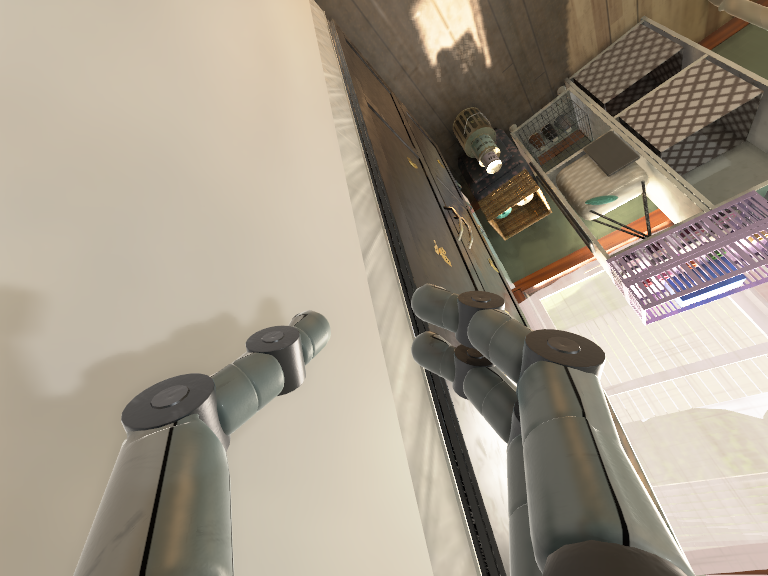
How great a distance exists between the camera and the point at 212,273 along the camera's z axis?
0.658 ft

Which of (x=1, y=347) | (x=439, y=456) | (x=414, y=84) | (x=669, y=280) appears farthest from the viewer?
(x=414, y=84)

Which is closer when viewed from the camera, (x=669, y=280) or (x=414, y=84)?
(x=669, y=280)

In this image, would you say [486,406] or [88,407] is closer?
[486,406]

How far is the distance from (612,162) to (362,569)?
1.61 m

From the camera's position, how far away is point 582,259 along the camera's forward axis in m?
1.55

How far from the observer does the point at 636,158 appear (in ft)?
3.89

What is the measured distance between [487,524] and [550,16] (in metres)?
1.84

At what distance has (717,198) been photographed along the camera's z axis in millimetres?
1220

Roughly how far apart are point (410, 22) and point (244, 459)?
158.4 cm

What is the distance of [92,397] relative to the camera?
12.8 cm

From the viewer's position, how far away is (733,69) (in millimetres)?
1081

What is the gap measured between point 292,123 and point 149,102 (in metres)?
0.20

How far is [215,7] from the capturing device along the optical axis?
0.40m

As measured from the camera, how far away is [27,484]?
10.5 cm

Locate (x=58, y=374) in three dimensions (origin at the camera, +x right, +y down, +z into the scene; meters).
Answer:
(-0.139, 0.037, 0.124)

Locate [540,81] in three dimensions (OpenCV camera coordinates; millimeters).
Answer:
(811, -1070, 1501)

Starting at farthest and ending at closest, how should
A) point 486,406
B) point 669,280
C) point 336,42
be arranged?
point 669,280 → point 336,42 → point 486,406

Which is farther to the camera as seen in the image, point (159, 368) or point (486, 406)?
point (159, 368)

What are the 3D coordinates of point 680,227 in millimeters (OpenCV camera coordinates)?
(1066, -218, 1041)

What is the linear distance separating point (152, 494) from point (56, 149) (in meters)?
0.22

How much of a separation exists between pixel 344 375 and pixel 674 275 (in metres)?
1.46

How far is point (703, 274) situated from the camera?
1072mm
